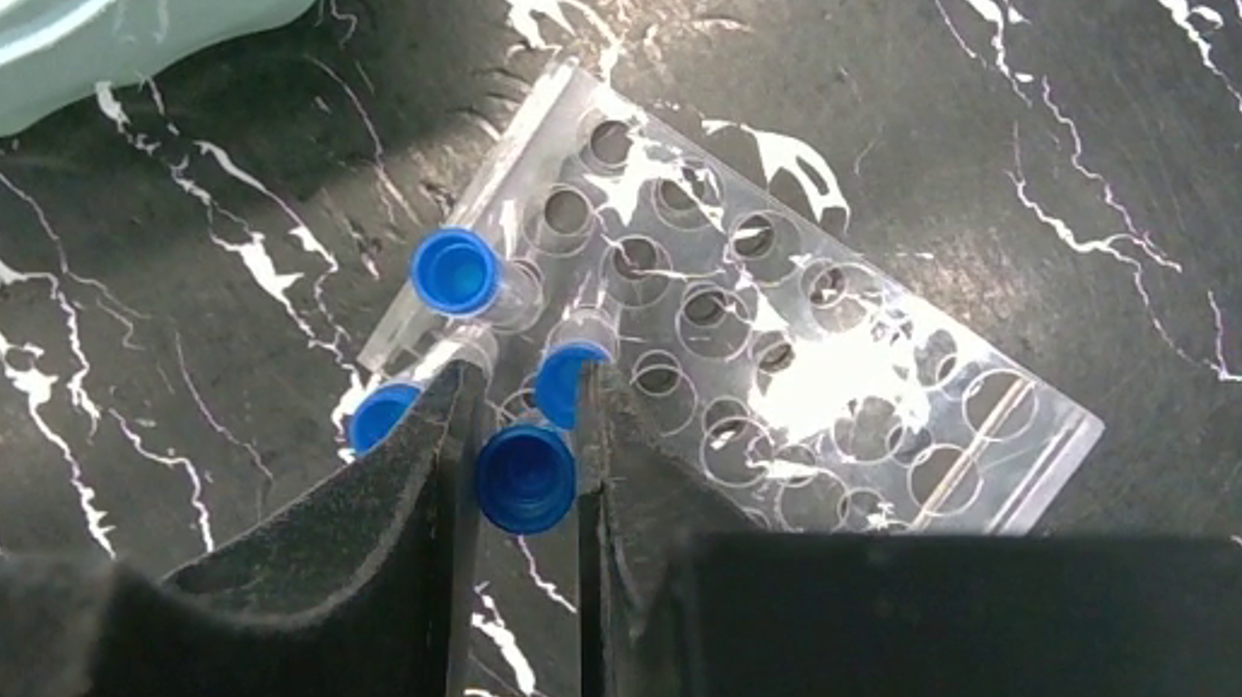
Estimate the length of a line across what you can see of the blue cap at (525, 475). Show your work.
Actual size: about 1.4 cm
Endpoints: (525, 425), (525, 534)
Size in pixels = 534 - 425 = 109 px
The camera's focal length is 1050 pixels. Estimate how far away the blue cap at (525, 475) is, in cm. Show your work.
Distance = focal length * actual size / size in pixels = 1050 * 1.4 / 109 = 13.5 cm
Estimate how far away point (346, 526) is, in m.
0.086
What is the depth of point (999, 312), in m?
0.241
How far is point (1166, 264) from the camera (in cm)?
23.8
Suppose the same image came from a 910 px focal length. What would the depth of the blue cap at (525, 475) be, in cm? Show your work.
Distance = focal length * actual size / size in pixels = 910 * 1.4 / 109 = 11.7 cm
